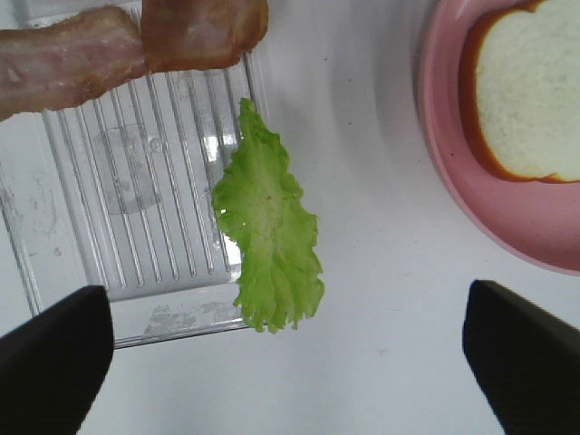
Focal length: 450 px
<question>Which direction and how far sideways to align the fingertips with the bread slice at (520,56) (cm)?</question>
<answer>12.4 right</answer>
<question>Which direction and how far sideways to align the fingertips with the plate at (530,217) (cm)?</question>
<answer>14.7 right</answer>
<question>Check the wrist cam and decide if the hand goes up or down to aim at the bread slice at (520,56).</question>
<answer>up</answer>
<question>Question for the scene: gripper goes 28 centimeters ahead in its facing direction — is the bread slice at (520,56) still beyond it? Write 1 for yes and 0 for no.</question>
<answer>0</answer>
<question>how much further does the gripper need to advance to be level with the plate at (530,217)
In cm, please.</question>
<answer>14.4</answer>
